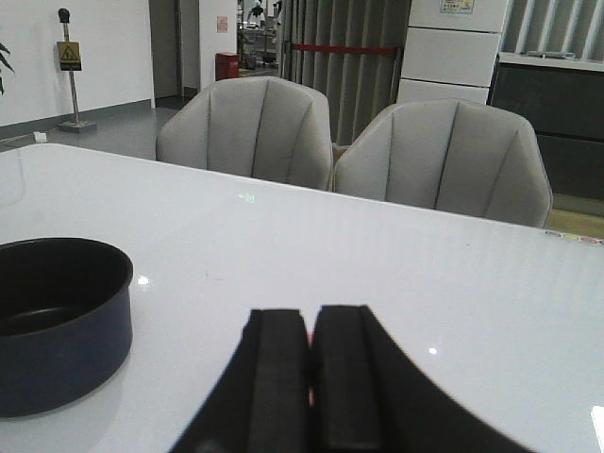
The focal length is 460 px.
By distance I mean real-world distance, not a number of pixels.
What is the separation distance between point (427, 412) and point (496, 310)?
0.56m

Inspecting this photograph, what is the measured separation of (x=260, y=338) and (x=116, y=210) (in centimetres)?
75.1

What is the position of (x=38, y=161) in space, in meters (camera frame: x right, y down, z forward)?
(-0.556, -0.115, 0.999)

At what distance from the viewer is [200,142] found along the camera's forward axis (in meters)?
1.26

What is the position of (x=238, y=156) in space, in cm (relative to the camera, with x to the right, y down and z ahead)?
(-16.9, -16.5, 128.6)

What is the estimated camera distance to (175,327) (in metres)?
0.51

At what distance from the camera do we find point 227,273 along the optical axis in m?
0.62

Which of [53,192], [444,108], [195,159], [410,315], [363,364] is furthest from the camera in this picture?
[195,159]

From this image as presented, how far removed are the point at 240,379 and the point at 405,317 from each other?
494mm

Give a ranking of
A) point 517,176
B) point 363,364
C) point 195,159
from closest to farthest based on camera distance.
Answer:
point 363,364 < point 517,176 < point 195,159

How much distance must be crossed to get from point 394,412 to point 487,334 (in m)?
0.51

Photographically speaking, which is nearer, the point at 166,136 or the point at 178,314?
the point at 178,314

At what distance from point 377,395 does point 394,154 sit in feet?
3.62

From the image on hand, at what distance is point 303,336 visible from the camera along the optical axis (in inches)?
4.14

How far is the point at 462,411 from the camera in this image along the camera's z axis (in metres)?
0.08

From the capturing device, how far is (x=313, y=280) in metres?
0.62

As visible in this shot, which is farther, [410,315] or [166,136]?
[166,136]

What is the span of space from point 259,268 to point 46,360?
0.31 metres

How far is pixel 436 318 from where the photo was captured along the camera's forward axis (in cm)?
55.6

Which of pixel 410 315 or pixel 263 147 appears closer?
pixel 410 315

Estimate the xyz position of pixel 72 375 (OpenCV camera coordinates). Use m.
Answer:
(-0.187, 0.132, 0.387)

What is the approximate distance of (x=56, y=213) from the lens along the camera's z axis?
30.06 inches

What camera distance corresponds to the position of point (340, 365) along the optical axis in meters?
0.10
